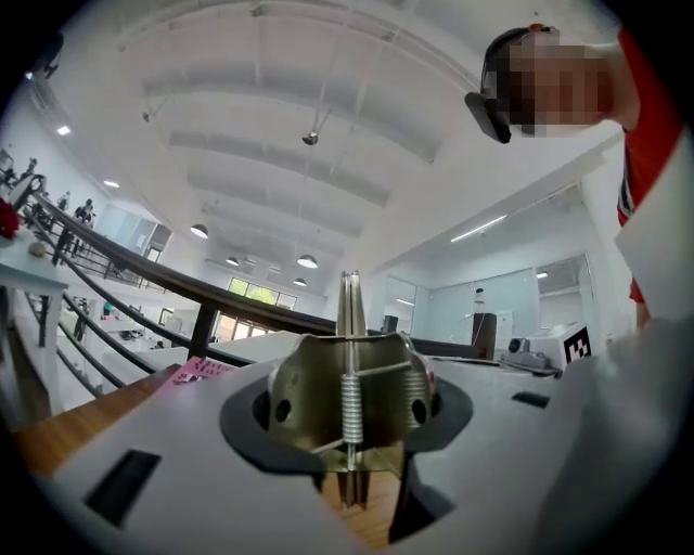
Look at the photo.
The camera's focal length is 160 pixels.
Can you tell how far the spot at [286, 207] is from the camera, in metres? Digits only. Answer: 4.116
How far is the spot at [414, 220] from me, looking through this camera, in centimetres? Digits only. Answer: 220.5
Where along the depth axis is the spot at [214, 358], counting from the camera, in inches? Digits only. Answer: 17.1
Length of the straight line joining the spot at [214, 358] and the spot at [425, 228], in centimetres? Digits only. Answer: 226.9
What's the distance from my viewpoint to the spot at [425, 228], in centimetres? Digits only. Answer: 192.2
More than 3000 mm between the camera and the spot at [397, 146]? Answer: no
